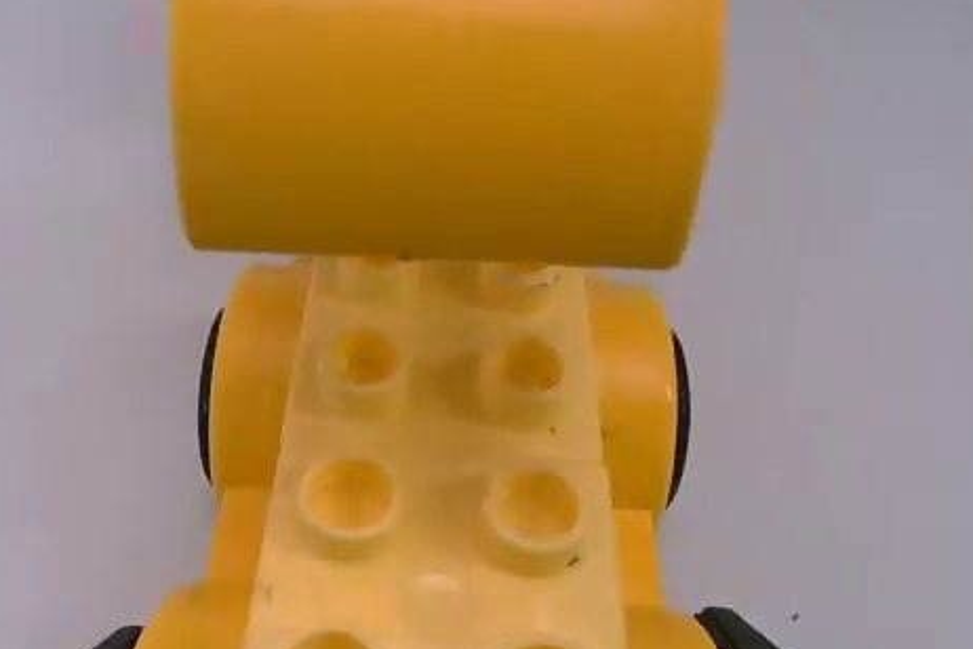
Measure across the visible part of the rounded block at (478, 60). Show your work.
Actual size ≈ 3.6 cm
Edge pixels: (171, 60), (721, 60)
Size in pixels = 721 - 171 = 550 px
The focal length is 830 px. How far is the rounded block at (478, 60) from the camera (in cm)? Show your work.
Depth = focal length · actual size / size in pixels = 830 · 3.6 / 550 = 5.4 cm
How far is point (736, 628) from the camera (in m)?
0.082
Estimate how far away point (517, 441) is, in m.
0.076
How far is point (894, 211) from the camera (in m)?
0.165
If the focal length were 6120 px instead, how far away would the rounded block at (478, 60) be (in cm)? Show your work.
Depth = focal length · actual size / size in pixels = 6120 · 3.6 / 550 = 40.1 cm
